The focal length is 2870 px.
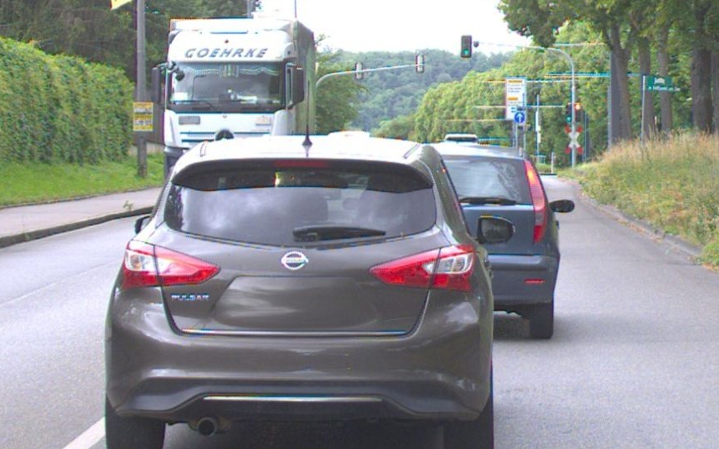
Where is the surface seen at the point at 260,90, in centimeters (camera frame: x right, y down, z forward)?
(-195, -261, 5674)

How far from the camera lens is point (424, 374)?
40.4 feet

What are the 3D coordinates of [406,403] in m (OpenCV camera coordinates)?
(0.20, 0.76, 12.30)

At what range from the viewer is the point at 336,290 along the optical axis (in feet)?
40.5

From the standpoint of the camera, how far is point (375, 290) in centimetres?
1236

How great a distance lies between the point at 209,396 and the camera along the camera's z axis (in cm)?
1232

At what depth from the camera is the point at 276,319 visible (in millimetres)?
12438

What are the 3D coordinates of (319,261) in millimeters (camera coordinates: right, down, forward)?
(-174, 160, 12458)

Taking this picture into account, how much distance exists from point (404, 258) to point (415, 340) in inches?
15.4

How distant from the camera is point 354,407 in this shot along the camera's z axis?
12305mm

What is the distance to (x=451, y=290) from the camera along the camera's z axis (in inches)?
477

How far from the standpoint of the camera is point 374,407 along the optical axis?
12.3 m

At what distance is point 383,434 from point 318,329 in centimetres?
88

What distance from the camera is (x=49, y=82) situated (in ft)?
245
